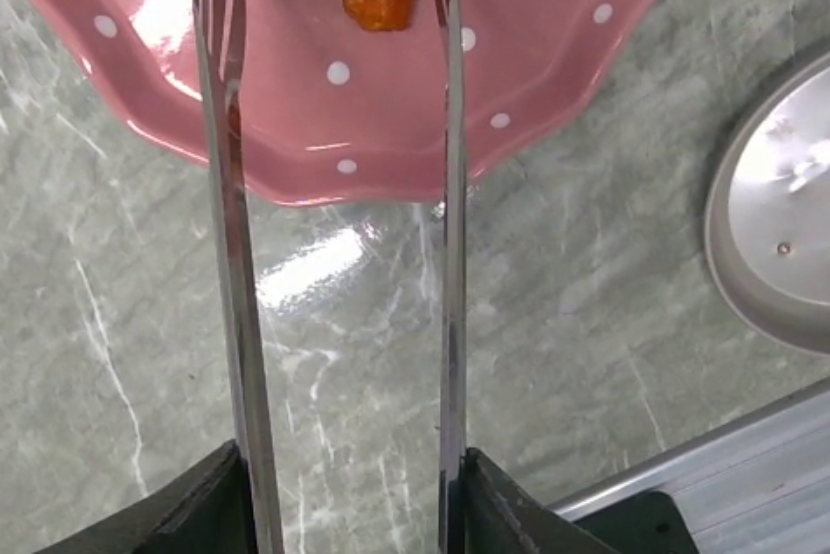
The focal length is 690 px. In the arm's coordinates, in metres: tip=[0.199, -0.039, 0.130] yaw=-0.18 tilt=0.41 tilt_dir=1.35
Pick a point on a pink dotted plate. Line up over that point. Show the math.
Pink dotted plate: at (339, 100)
Spot straight below the gripper: (365, 273)
Error right in the picture ≈ -0.007 m
Error up in the picture ≈ 0.063 m
Picture right, in the arm's axes = (cos(yaw), sin(yaw)) = (cos(-0.18), sin(-0.18)) = (0.984, -0.179)
Picture up, in the arm's axes = (-sin(yaw), cos(yaw)) = (0.179, 0.984)
Move = error right · picture right + error up · picture up = -0.007 · (0.984, -0.179) + 0.063 · (0.179, 0.984) = (0.004, 0.063) m
New position = tip + move = (0.199, -0.039) + (0.004, 0.063) = (0.203, 0.024) m
Distance to move = √(0.004² + 0.063²) = 0.063 m
Lined up already (within 0.02 m)? 0.063 ≥ 0.02, so no
